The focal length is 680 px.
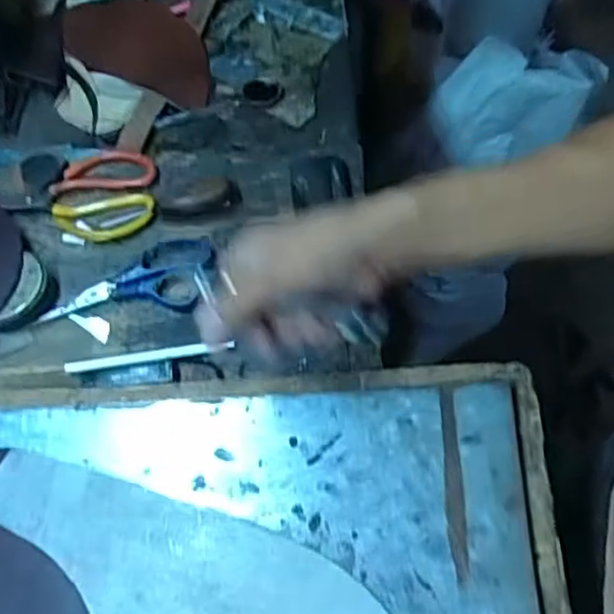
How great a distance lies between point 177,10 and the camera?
0.81 meters

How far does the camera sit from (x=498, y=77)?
1.03m

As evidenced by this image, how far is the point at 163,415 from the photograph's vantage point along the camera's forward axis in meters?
0.53

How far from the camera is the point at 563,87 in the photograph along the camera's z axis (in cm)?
102.9

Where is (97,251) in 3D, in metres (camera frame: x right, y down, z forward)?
(-0.195, -0.051, 0.646)

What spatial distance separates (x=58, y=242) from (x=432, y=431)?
393 mm

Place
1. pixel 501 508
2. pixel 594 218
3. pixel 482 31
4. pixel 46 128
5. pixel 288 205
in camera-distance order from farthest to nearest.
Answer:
pixel 482 31 → pixel 46 128 → pixel 288 205 → pixel 501 508 → pixel 594 218

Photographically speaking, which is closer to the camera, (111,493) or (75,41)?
(111,493)

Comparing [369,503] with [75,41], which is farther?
[75,41]

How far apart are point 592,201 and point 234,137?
403mm

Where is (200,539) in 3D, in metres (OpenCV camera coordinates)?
(-0.075, 0.164, 0.471)

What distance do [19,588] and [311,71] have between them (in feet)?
1.89

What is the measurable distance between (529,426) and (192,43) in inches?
22.61

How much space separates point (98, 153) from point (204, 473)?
36.4cm

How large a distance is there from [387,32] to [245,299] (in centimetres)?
86.3

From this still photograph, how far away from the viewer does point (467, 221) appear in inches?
16.63

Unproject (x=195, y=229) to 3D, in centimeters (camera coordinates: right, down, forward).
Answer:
(-10.2, -6.9, 63.5)

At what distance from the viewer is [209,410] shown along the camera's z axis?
0.52m

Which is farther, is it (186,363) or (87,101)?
(87,101)

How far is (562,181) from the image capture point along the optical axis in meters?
0.41

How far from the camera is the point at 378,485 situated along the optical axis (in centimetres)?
47.9

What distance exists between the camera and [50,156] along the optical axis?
701mm

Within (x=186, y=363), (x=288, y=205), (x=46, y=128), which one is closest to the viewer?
(x=186, y=363)
